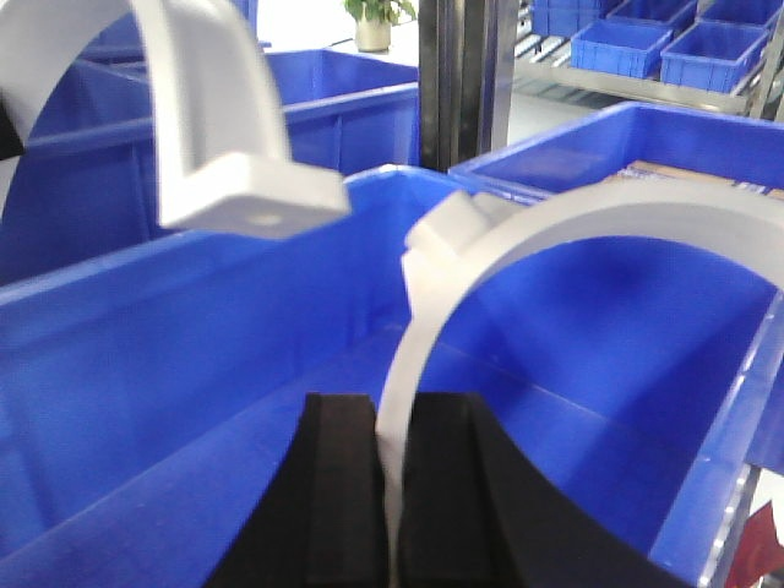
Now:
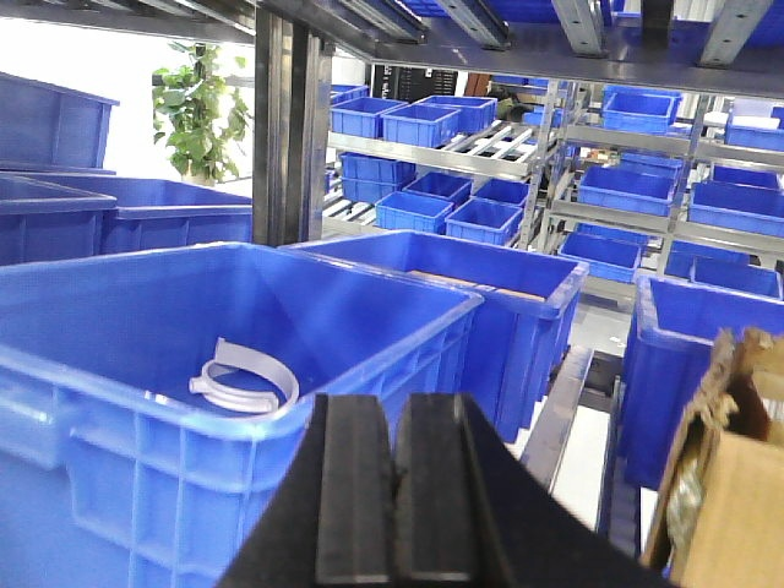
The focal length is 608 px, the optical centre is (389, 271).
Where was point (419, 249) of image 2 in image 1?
[646, 131]
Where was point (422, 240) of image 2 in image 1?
[650, 118]
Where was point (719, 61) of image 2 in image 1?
out of view
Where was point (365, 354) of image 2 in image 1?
[577, 336]
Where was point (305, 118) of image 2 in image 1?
out of view
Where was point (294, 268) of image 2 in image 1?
hidden
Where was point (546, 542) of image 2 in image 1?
on the gripper
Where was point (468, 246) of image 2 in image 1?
[725, 125]
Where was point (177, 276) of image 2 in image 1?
[312, 231]
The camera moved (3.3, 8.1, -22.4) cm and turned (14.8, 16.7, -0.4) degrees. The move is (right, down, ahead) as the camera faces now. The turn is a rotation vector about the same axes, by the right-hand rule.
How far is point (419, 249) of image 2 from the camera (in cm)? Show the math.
In image 1: (646, 131)
Lens distortion: small
Without the rotation = (646, 131) rotated by (-14.8, -16.7, 0.4) degrees = (451, 297)
Shift in y = 297 − 249 = 48 px
Pixels from centre = 297 − 271 = 26 px
Depth = (focal length × move down − pixels from centre × move ahead) ÷ shift = (608 × 8.1 − 26 × (-22.4)) ÷ 48 = (4924.8 − (-582.4)) ÷ 48 = 5507.2 ÷ 48 = 114.7 cm
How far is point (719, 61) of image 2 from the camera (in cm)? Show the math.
In image 1: out of view, so can't triangulate
Estimated depth ≈ 80.9 cm
